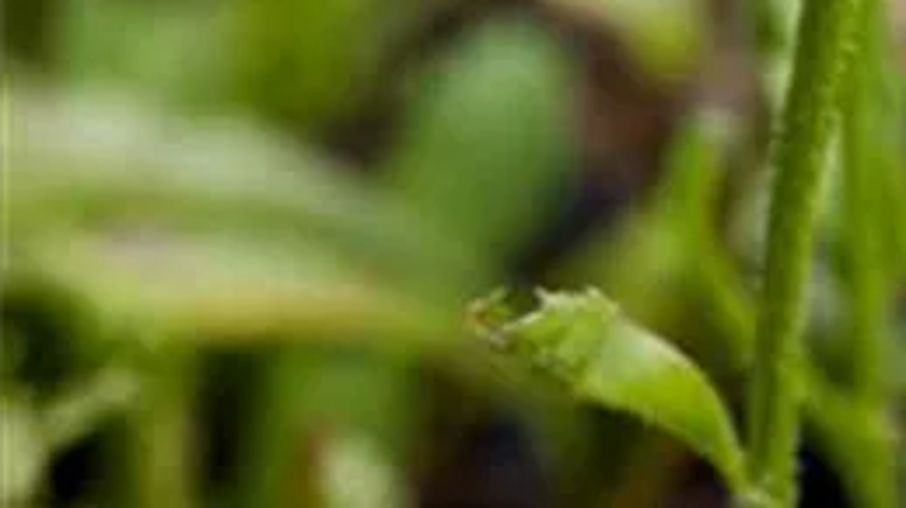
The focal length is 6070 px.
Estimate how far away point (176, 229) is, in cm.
38.9
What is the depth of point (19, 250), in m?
0.374
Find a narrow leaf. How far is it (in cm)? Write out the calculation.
Pixel: (617, 369)
Edge pixels: (487, 299), (739, 443)
Size in the image = √((739 - 487)² + (443 - 299)²) = 290 px
True size ≈ 1.3 cm
Distance from the camera = focal length · true size / size in the image = 6070 · 1.3 / 290 = 27.2 cm
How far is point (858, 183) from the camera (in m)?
0.328
